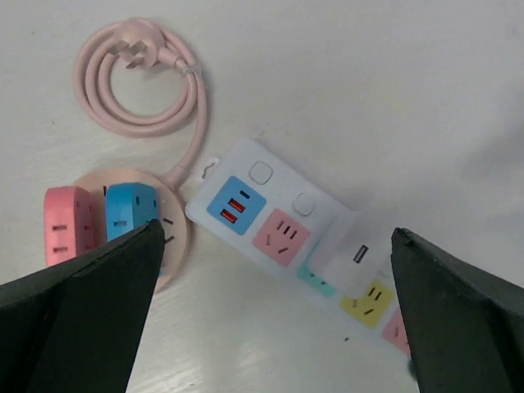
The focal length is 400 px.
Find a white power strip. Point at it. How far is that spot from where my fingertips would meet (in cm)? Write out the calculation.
Where the fingertips would meet: at (276, 234), depth ≈ 14.9 cm
White power strip: at (254, 202), depth ≈ 30.2 cm
Forward = object depth - fingertip depth = 30.2 - 14.9 = 15.3 cm
Right of the fingertips ≈ -2.3 cm
Down from the fingertips ≈ -0.6 cm
Distance = sqrt(forward^2 + right^2 + down^2) = sqrt(15.3^2 + (-2.3)^2 + (-0.6)^2) = 15.5 cm
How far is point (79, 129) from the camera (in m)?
0.317
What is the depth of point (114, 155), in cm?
31.9
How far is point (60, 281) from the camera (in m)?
0.090
